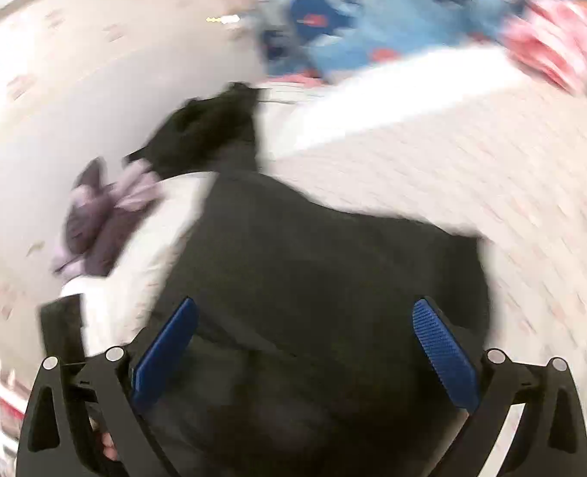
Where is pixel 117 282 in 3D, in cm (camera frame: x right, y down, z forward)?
(-38.8, 10.3, 48.7)

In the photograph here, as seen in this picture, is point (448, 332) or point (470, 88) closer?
point (448, 332)

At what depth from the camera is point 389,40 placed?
2.306 feet

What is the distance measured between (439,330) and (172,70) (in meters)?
1.397

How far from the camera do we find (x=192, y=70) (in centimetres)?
107.6

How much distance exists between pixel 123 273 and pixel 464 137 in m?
0.766

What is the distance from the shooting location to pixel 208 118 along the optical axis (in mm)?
728

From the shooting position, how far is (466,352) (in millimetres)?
68

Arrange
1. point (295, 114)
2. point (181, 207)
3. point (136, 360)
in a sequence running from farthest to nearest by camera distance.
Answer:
point (295, 114)
point (181, 207)
point (136, 360)

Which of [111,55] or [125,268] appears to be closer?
[125,268]

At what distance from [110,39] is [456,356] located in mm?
1467

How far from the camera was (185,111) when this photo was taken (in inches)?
31.55

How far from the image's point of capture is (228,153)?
31.22 inches

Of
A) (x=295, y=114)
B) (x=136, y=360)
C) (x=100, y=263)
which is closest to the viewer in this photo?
(x=136, y=360)

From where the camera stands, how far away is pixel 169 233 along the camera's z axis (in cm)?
60.4

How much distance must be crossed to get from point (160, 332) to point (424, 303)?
106 millimetres

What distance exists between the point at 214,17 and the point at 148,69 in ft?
1.361

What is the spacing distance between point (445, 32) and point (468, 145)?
2.042ft

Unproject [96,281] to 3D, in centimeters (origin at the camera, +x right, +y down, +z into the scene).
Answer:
(-45.2, 10.5, 47.9)

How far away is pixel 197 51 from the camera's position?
1.071 meters

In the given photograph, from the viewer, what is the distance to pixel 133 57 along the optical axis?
839 mm

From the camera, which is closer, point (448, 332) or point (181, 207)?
point (448, 332)

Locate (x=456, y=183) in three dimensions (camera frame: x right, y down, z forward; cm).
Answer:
(25.5, -8.3, 35.3)
